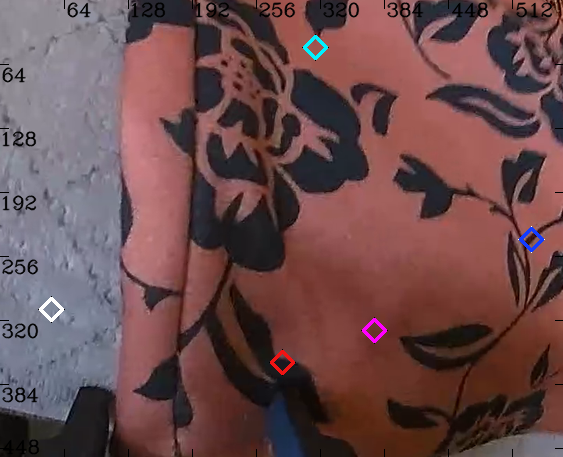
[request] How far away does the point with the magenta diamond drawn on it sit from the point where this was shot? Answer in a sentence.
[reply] It's about 131 millimeters away.
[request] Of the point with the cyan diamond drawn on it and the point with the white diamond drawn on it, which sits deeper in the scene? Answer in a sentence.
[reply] The point with the cyan diamond drawn on it is deeper.
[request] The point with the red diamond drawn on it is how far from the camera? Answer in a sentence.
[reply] That's 117 millimeters.
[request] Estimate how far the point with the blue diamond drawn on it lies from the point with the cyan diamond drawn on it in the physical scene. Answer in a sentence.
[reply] It's about 101 millimeters.
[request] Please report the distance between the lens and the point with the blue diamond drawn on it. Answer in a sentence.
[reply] I'd estimate 160 millimeters.
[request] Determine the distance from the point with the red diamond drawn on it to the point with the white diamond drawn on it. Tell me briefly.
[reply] Around 61 millimeters, point to point.
